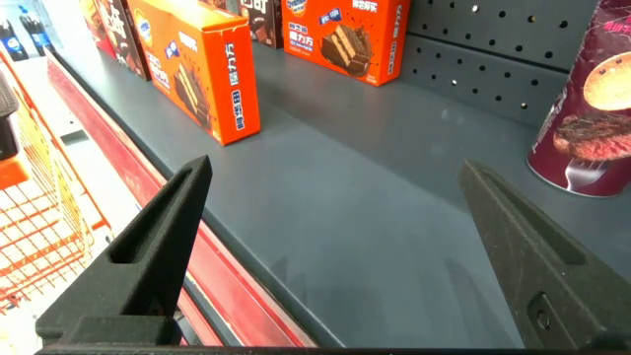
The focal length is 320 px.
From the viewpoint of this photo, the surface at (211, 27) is 9.9 inches away.
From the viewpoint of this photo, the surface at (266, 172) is 11.7 inches away.
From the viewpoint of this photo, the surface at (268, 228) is 9.9 inches away.
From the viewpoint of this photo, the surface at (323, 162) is 12.2 inches away.
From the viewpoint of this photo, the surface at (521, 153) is 12.6 inches away.
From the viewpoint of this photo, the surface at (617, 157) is 9.6 inches away.
